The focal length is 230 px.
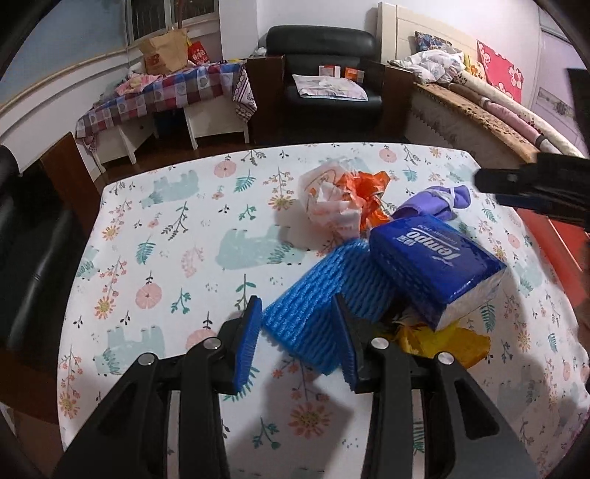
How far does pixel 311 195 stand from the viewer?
0.16 meters

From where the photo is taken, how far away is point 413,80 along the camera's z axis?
90.9 centimetres

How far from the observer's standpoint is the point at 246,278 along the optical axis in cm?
14.7

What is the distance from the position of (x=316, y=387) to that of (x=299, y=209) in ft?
0.44

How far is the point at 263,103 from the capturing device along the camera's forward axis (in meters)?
1.03

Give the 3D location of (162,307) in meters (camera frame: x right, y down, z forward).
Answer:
(-0.090, 0.043, 0.130)

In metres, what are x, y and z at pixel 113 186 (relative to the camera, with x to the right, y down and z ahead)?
(-0.221, -0.069, 0.203)

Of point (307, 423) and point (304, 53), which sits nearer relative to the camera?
point (307, 423)

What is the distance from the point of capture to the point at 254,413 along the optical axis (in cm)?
9.3

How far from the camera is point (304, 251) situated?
0.16 m

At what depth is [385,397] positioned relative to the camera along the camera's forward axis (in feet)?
0.17

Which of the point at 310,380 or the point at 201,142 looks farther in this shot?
the point at 201,142

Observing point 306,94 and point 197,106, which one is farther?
point 197,106

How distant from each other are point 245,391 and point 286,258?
3.58 inches

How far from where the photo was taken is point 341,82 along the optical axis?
3.417 feet

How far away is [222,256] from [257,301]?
5.8cm

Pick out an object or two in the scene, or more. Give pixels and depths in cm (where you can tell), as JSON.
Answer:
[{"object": "purple bag", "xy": [439, 202], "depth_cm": 15.7}, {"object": "white-and-orange plastic bag", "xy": [335, 198], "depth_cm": 14.6}, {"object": "blue foam fruit net", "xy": [324, 306]}, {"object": "crumpled yellow wrapper", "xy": [442, 342], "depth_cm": 9.1}, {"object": "blue Tempo tissue pack", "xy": [435, 269], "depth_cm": 9.0}]

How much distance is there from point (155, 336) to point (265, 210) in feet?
0.42
